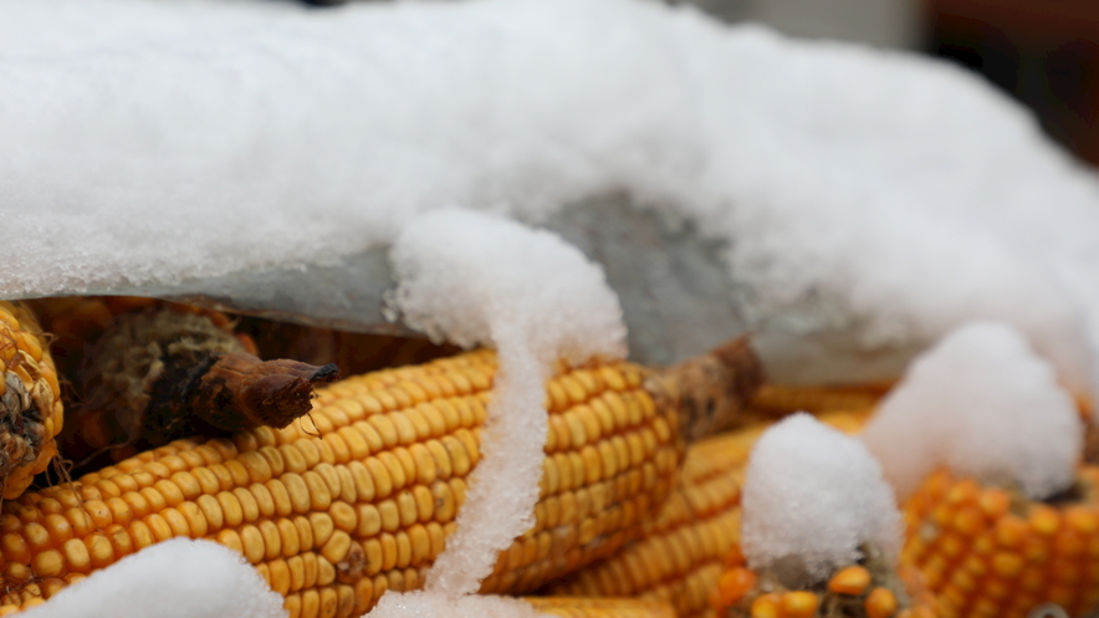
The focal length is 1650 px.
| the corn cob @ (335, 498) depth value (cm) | 35.5 |
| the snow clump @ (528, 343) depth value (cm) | 40.0 |
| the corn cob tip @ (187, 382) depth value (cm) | 34.8 |
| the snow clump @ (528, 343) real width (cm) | 5.5 |
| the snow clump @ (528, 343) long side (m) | 0.091 |
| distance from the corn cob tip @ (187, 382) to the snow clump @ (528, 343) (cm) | 9.0 |
